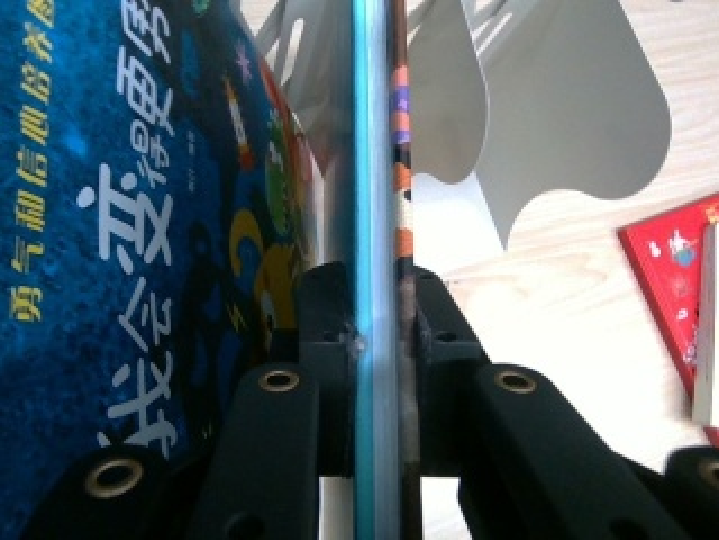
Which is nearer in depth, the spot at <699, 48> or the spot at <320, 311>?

Pretty sure it's the spot at <320, 311>.

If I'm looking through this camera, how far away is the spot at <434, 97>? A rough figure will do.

305 millimetres.

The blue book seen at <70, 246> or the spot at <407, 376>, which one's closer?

The spot at <407, 376>.

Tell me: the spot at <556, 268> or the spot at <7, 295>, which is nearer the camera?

Looks like the spot at <7, 295>.

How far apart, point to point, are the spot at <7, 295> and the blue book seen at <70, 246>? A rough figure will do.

I get 20 millimetres.

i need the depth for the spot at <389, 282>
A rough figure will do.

Around 86 millimetres.

